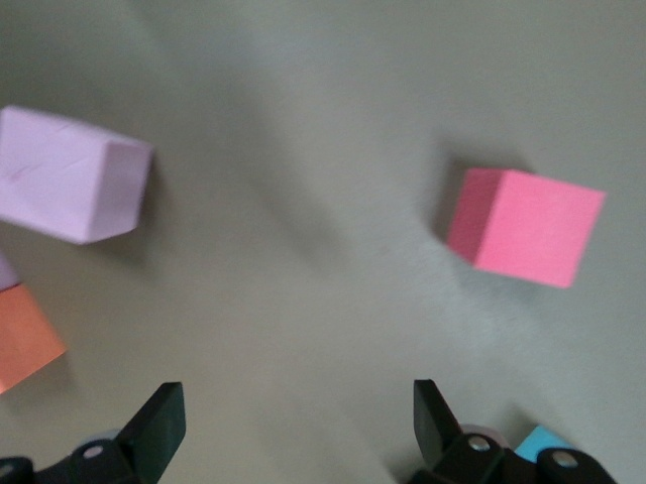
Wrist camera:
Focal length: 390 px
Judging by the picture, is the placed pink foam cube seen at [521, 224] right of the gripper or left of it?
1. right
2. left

1

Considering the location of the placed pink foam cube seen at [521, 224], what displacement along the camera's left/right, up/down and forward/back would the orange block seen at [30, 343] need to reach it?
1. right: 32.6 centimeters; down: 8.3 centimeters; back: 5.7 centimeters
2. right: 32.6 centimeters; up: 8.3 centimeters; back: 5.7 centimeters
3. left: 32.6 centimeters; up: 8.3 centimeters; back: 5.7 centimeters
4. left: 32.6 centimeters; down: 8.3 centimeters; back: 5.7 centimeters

2

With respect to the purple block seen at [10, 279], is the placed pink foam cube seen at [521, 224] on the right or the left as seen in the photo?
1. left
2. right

2

